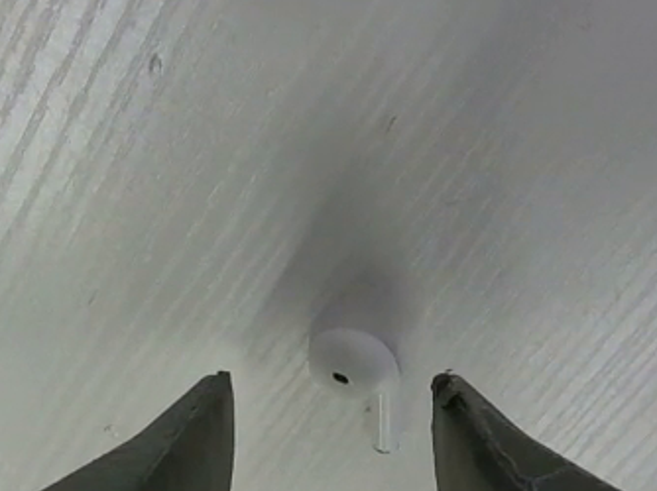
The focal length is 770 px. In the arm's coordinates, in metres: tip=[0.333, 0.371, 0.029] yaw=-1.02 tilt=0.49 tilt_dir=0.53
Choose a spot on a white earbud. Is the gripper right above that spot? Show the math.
White earbud: pixel (353, 364)
Spot straight below the gripper: (332, 360)
Error right in the image ≈ 0.005 m
Error up in the image ≈ -0.001 m
Image right, in the arm's axes = (cos(yaw), sin(yaw)) = (cos(-1.02), sin(-1.02)) = (0.523, -0.852)
Image up, in the arm's axes = (-sin(yaw), cos(yaw)) = (0.852, 0.523)
Move = error right × image right + error up × image up = 0.005 × (0.523, -0.852) + (-0.001) × (0.852, 0.523) = (0.002, -0.005) m
Target = tip + move = (0.333, 0.371) + (0.002, -0.005) = (0.335, 0.366) m
Distance to move = √(0.002² + (-0.005)²) = 0.005 m
Lined up (within 0.02 m)? 0.005 < 0.02, so yes
